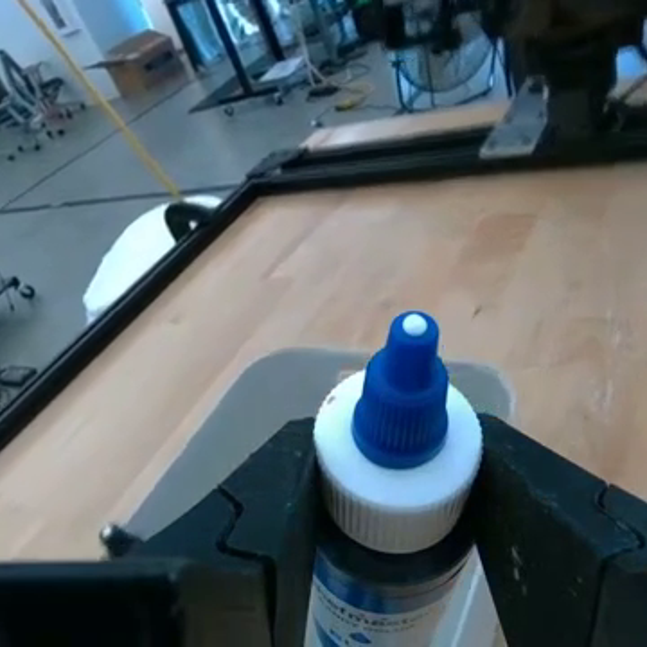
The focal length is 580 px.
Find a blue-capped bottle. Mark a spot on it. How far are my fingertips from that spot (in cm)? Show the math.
Where the fingertips would meet: pixel (385, 432), depth ≈ 11.0 cm
Blue-capped bottle: pixel (396, 423), depth ≈ 8.4 cm
Forward = object depth - fingertip depth = 8.4 - 11.0 = -2.6 cm
Right of the fingertips ≈ -0.1 cm
Down from the fingertips ≈ -0.6 cm
Straight-line distance = √(forward² + right² + down²) = √((-2.6)² + (-0.1)² + (-0.6)²) = 2.7 cm
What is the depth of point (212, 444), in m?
0.279
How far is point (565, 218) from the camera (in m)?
0.443
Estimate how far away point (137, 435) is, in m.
0.424
